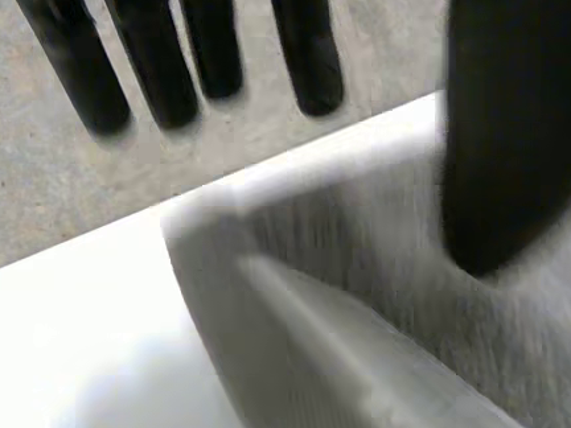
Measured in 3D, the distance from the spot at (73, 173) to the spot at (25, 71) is 0.096 m.
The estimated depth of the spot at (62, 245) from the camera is 0.468 m.
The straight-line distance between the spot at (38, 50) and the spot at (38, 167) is 0.101 m.
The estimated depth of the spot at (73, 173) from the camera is 0.469 m.
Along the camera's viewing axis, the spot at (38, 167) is 0.458 m out.
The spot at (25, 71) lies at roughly 0.438 m from the camera.
